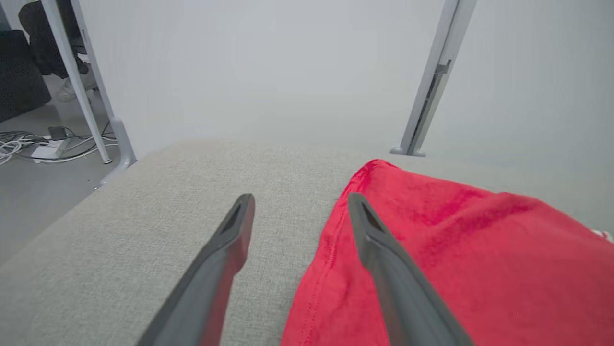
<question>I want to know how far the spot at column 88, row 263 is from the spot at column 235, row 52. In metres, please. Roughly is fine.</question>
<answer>0.64 metres.</answer>
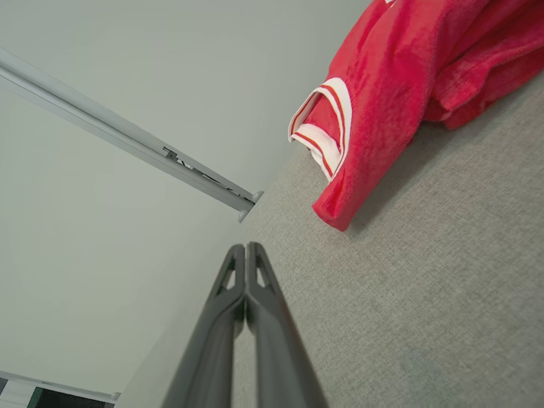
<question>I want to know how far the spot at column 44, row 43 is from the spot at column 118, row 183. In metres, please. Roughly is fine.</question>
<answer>0.32 metres.</answer>
